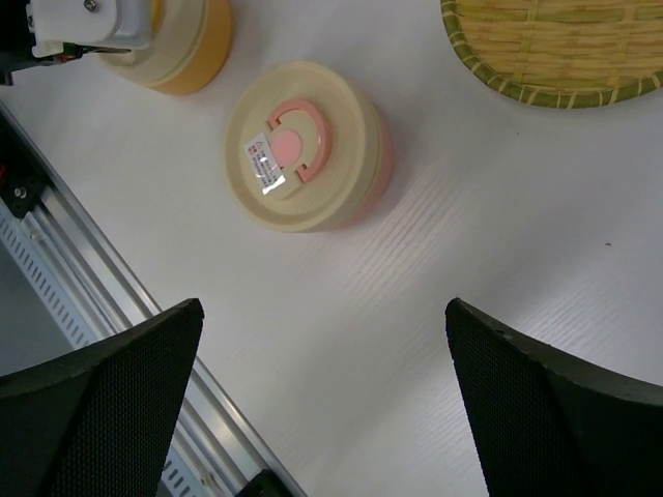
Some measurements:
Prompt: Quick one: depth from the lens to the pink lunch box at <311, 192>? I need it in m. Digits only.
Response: 0.274

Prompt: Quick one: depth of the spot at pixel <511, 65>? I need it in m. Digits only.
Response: 0.266

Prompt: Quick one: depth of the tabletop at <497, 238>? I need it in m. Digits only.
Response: 0.287

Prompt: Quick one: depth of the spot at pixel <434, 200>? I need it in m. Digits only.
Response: 0.303

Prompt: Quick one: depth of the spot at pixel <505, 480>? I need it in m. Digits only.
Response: 0.102

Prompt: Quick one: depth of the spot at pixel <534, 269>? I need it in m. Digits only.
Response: 0.278

